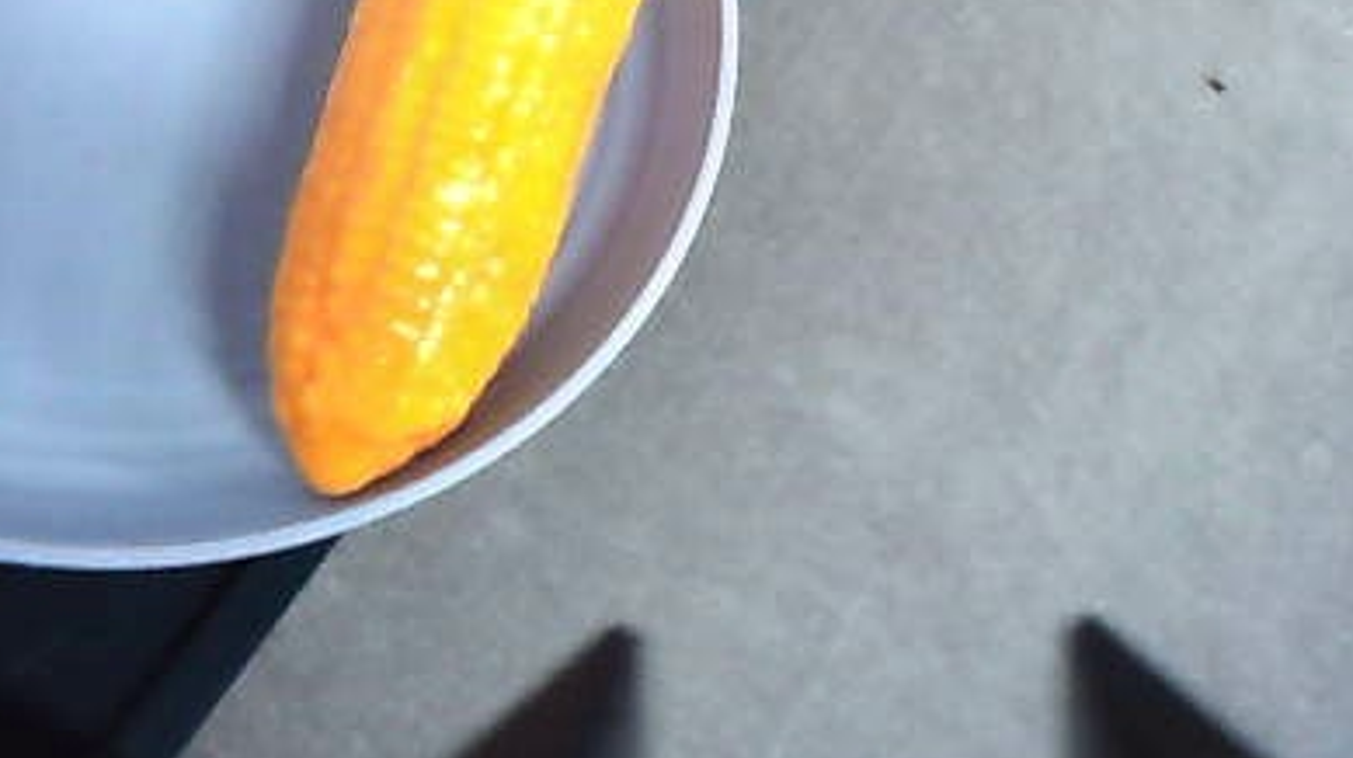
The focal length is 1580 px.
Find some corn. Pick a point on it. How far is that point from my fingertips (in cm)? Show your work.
Where the fingertips would meet: at (870, 666), depth ≈ 12.3 cm
Corn: at (474, 109), depth ≈ 25.9 cm
Forward = object depth - fingertip depth = 25.9 - 12.3 = 13.6 cm
Right of the fingertips ≈ -6.4 cm
Down from the fingertips ≈ -5.9 cm
Straight-line distance = √(forward² + right² + down²) = √(13.6² + (-6.4)² + (-5.9)²) = 16.1 cm
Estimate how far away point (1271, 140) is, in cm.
39.6
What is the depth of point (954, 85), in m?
0.359
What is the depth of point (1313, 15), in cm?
41.0
